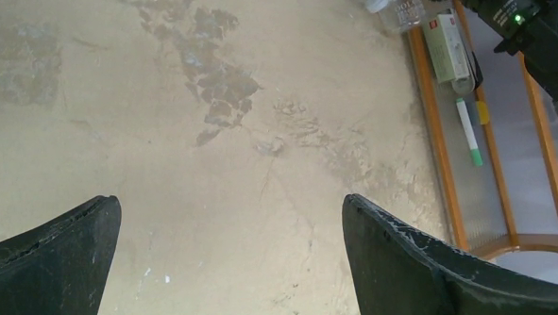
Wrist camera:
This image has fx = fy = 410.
The point at [535, 70] or the point at [5, 272], which one's closer?
The point at [5, 272].
In this picture, how far from the camera is the point at [207, 157], in inches?
17.4 in.
What's the range from the camera to the point at [471, 231], in inches?
28.3 in.
